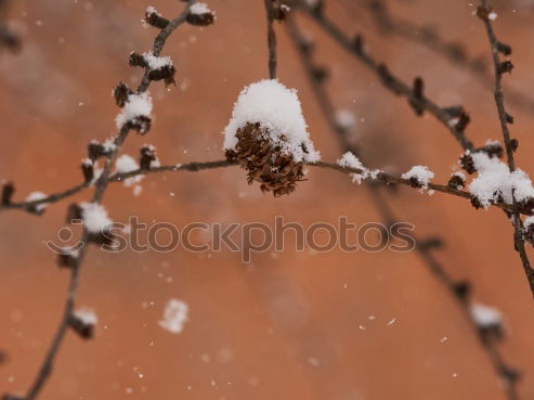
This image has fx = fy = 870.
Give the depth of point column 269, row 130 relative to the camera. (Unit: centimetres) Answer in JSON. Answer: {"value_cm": 22.8}
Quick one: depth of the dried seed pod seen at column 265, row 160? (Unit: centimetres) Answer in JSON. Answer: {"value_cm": 22.9}
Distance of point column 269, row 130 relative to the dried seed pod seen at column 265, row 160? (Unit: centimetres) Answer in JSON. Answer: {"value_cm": 0.8}
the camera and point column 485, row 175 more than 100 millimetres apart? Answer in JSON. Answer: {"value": true}
